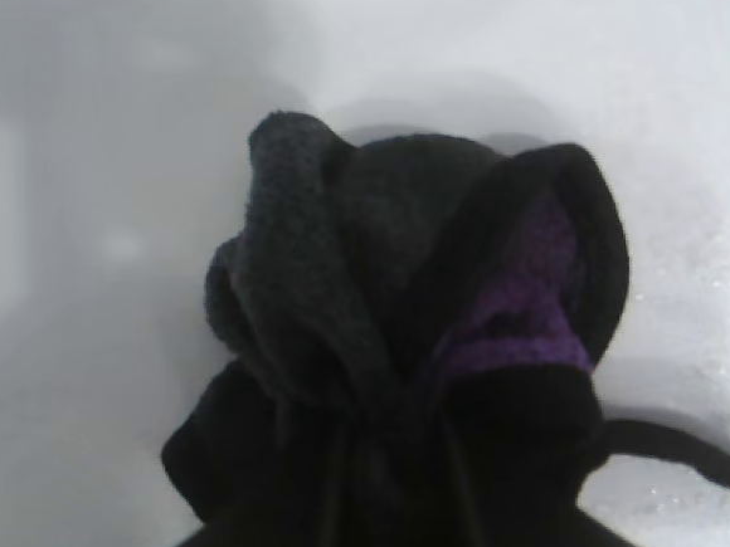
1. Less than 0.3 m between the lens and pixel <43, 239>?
yes
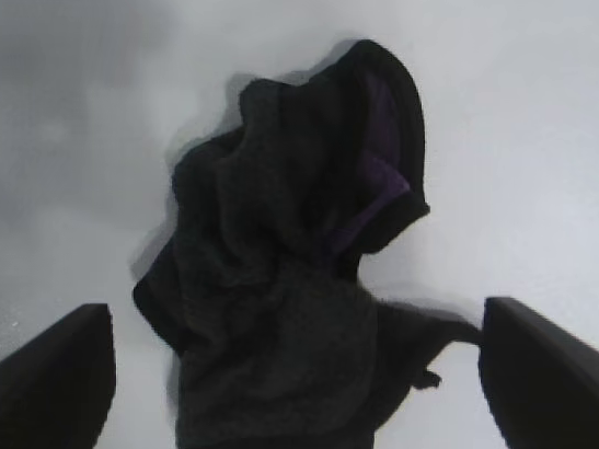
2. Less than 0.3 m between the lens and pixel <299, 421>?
yes
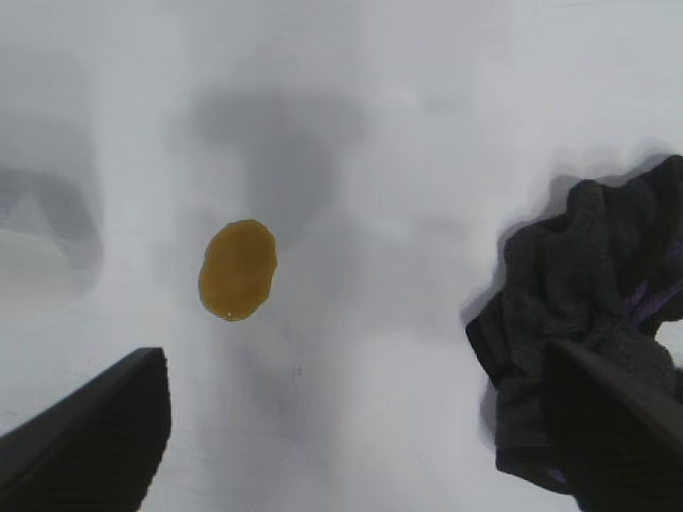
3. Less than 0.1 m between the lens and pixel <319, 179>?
no
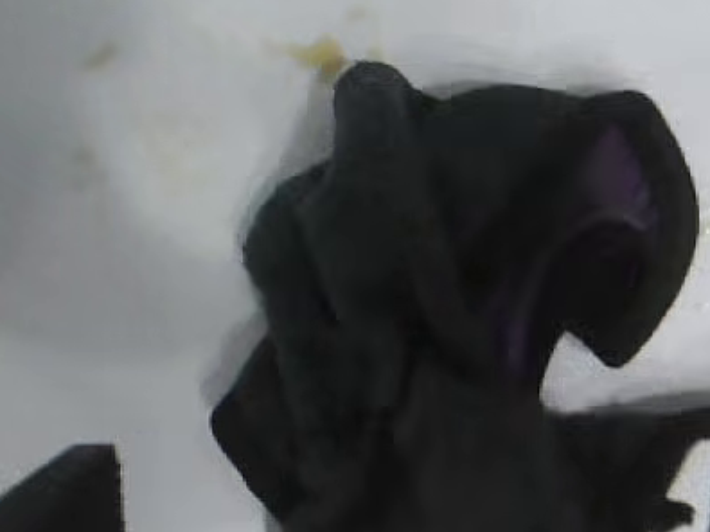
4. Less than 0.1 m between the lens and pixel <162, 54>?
no
